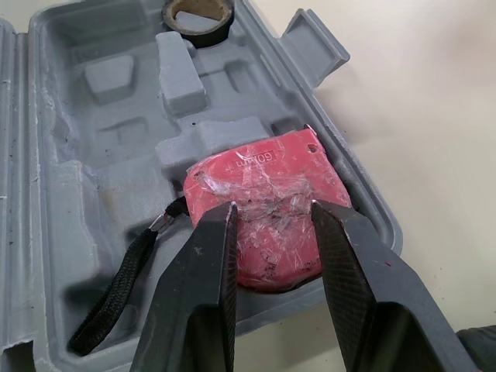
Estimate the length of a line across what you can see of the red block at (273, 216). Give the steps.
Physical size ≈ 5.4 cm
Endpoints: (239, 147), (305, 279)
Size in pixels = √((305 − 239)² + (279 − 147)²) = 148 px
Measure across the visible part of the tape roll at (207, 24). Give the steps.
Physical size ≈ 3.8 cm
Endpoints: (165, 24), (231, 24)
Size in pixels = 231 − 165 = 66 px
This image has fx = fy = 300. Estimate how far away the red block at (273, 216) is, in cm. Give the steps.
Depth = focal length × physical size ÷ size in pixels = 300 × 5.4 ÷ 148 = 10.9 cm
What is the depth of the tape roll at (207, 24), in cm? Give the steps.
Depth = focal length × physical size ÷ size in pixels = 300 × 3.8 ÷ 66 = 17.3 cm
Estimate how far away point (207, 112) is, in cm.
14.4
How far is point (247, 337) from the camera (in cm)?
9.8
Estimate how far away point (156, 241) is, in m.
0.116
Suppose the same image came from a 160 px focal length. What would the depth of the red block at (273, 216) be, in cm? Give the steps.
Depth = focal length × physical size ÷ size in pixels = 160 × 5.4 ÷ 148 = 5.8 cm
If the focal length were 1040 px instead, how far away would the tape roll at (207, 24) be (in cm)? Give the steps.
Depth = focal length × physical size ÷ size in pixels = 1040 × 3.8 ÷ 66 = 59.9 cm
